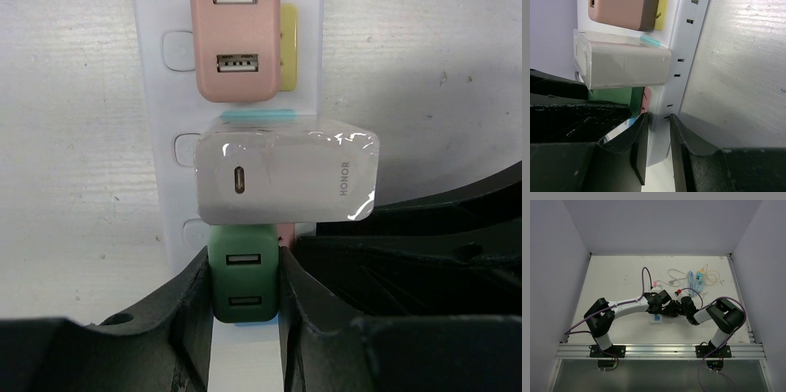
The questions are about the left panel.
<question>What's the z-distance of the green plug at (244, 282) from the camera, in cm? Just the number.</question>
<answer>11.9</answer>
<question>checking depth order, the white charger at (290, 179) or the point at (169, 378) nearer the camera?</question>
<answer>point at (169, 378)</answer>
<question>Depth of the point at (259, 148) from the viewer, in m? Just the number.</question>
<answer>0.101</answer>
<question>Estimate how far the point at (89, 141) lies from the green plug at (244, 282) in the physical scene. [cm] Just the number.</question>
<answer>11.9</answer>
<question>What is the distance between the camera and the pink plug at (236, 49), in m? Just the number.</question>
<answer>0.104</answer>
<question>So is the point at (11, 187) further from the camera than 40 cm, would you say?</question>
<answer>No.</answer>
